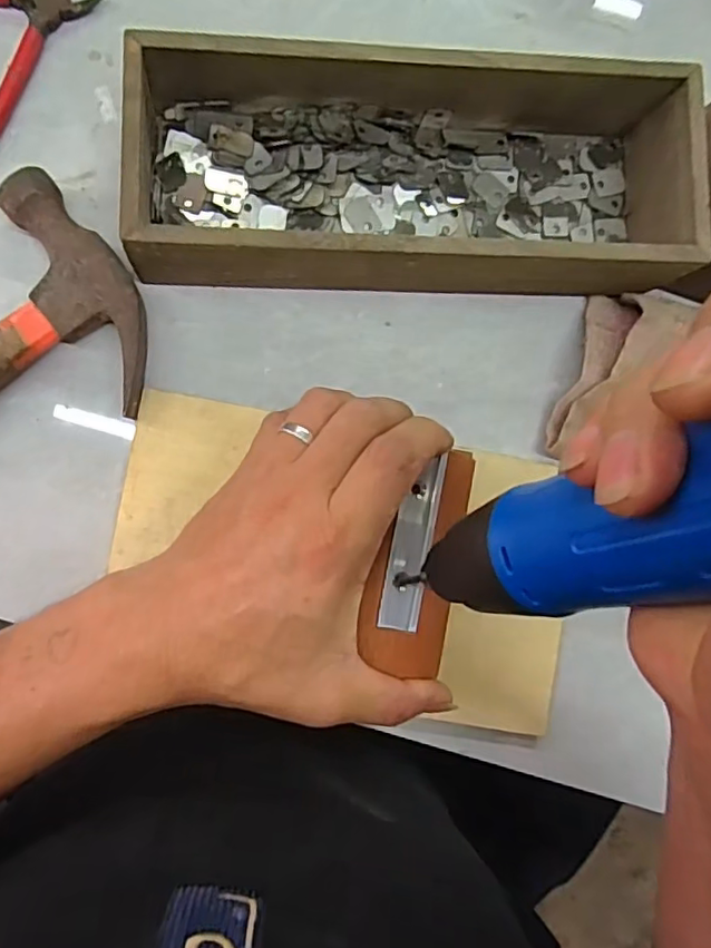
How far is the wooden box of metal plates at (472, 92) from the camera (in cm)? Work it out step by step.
Opposite edges: (121, 155), (709, 181)
True size ≈ 30.4 cm
Size in pixels = √((709 − 121)² + (181 − 155)²) = 589 px
Focal length ≈ 650 px
Distance = focal length × true size / size in pixels = 650 × 30.4 / 589 = 33.5 cm
